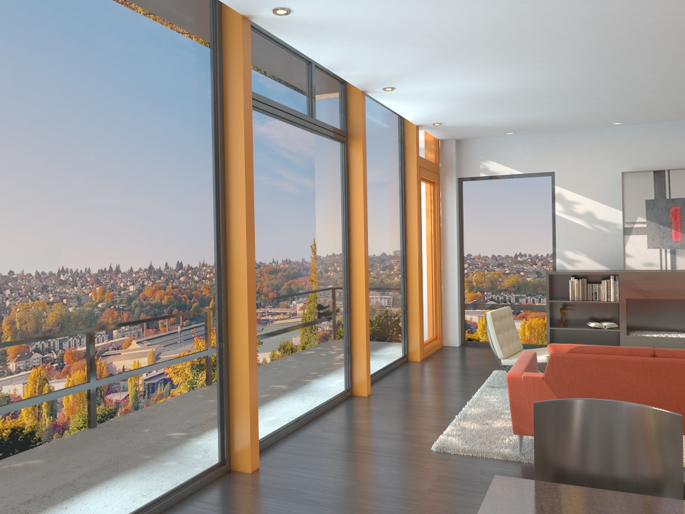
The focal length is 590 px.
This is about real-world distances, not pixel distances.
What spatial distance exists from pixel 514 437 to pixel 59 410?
3304 mm

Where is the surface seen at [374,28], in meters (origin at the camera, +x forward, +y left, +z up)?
(4.36, -0.24, 1.64)

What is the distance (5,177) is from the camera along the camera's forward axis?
2638mm

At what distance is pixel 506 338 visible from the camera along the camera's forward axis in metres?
6.40

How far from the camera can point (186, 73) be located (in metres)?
3.81

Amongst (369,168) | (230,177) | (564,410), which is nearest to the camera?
(564,410)

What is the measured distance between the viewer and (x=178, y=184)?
12.2ft

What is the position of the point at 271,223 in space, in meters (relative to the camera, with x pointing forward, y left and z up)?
(4.77, 0.57, 0.22)

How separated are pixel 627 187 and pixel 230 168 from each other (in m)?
6.07

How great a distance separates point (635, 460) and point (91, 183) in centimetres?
277

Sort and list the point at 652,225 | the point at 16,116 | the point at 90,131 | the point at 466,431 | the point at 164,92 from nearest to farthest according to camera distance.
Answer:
the point at 16,116 → the point at 90,131 → the point at 164,92 → the point at 466,431 → the point at 652,225

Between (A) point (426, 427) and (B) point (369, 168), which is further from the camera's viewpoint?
(B) point (369, 168)

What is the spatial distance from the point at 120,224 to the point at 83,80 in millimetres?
768

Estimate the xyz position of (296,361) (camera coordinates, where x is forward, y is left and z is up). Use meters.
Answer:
(5.12, 0.40, -0.95)

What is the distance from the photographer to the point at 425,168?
27.1ft

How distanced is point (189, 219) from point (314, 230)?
1.81 meters

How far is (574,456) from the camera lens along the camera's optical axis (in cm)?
217

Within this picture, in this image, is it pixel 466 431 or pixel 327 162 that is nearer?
pixel 466 431

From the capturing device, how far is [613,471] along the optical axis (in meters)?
2.13

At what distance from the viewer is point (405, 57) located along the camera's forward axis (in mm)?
5058

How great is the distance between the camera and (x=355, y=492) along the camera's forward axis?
3726mm

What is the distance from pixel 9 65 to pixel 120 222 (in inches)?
37.3

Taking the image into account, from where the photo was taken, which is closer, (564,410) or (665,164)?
(564,410)
